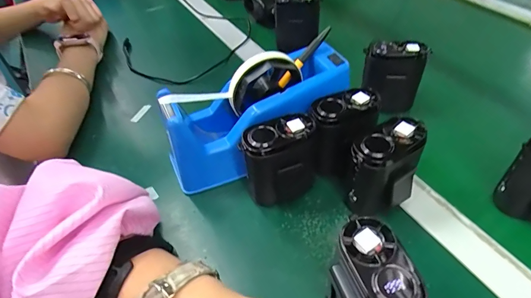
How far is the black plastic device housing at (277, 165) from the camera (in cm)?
32.7
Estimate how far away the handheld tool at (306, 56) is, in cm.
37.4
